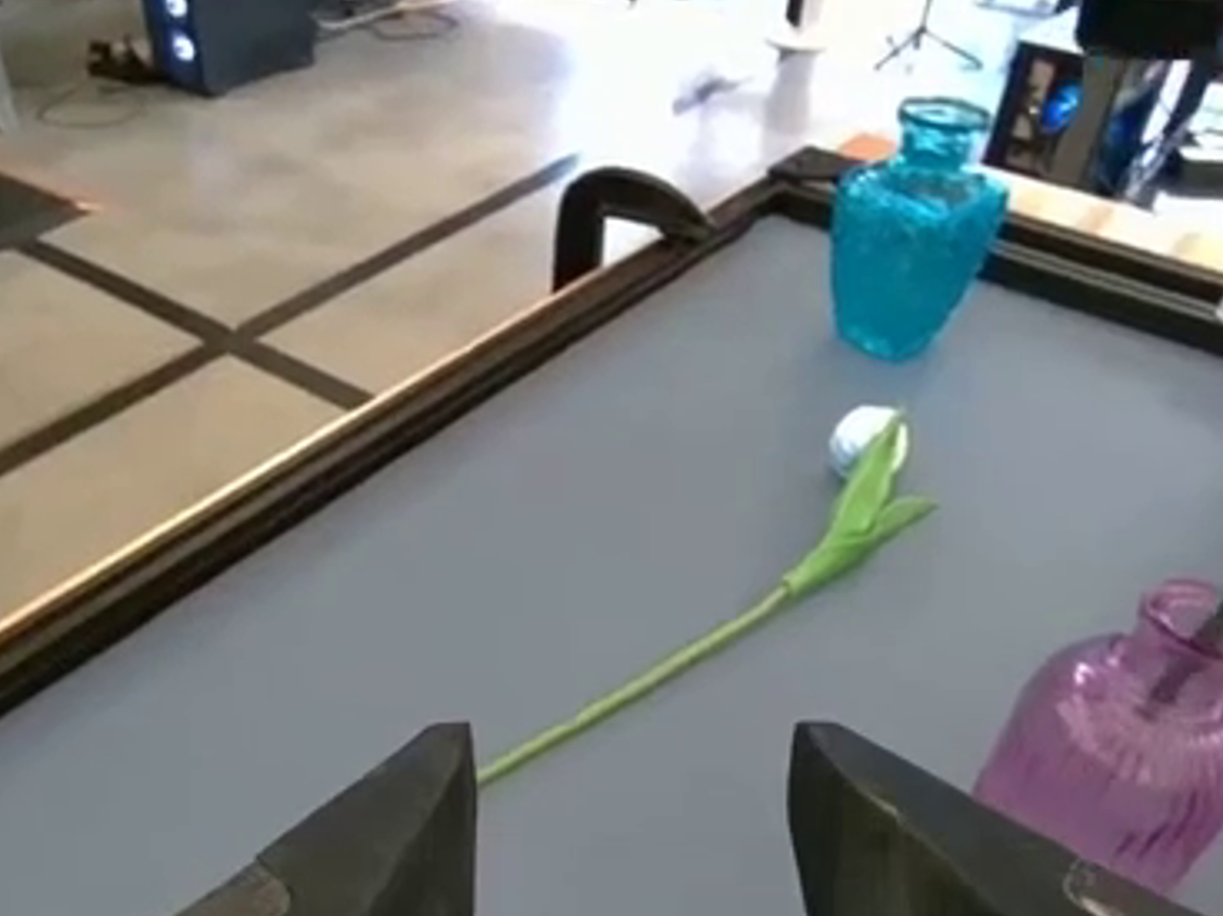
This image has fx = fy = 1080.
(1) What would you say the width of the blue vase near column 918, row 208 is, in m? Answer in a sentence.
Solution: Side to side, the width of the blue vase near column 918, row 208 is about 0.084 meters.
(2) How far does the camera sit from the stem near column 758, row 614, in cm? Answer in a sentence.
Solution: Seen from the camera, the stem near column 758, row 614 lies at a depth of 44.8 centimeters.
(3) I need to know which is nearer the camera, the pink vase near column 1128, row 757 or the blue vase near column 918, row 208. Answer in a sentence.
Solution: Looking at the pink vase near column 1128, row 757 and the blue vase near column 918, row 208, what sits nearer the lens is the pink vase.
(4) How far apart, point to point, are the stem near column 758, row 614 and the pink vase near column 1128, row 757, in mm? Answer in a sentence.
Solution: The vector from the stem near column 758, row 614 to the pink vase near column 1128, row 757 has a length of 184 millimeters.
